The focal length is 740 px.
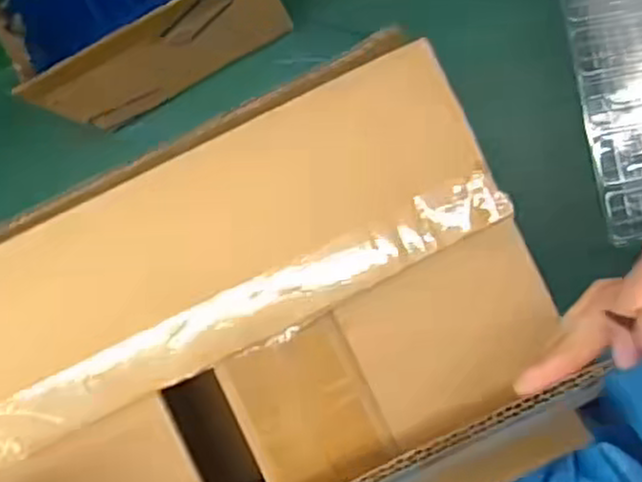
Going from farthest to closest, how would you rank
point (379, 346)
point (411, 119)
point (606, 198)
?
point (606, 198)
point (379, 346)
point (411, 119)

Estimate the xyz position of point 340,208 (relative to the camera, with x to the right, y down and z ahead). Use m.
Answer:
(0.010, -0.016, 0.363)

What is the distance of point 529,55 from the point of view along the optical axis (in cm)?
73.1

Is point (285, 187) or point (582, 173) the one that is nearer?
point (285, 187)

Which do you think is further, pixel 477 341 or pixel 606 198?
pixel 606 198

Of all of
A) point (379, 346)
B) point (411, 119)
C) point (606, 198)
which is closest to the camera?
point (411, 119)

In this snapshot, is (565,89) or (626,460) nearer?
(626,460)

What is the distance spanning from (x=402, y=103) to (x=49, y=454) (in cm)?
24.6

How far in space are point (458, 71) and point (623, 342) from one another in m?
0.605

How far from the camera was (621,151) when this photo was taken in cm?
55.9

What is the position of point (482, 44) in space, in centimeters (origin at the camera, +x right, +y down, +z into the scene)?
(17.8, -21.7, 78.3)

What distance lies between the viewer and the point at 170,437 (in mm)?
390

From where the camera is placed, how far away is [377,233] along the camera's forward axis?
365 millimetres

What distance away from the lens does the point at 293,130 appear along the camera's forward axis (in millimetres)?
356

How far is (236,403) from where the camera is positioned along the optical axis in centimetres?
39.9

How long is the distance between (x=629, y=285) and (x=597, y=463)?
209mm

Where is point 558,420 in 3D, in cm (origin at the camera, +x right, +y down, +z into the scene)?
(13.9, 10.4, 42.1)

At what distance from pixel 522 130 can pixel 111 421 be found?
0.530 metres

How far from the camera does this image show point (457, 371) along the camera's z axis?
0.375 meters

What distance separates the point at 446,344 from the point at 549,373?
0.328 ft

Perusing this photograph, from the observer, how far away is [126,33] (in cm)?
51.8

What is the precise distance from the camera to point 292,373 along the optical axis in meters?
0.395

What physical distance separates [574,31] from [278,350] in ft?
1.149
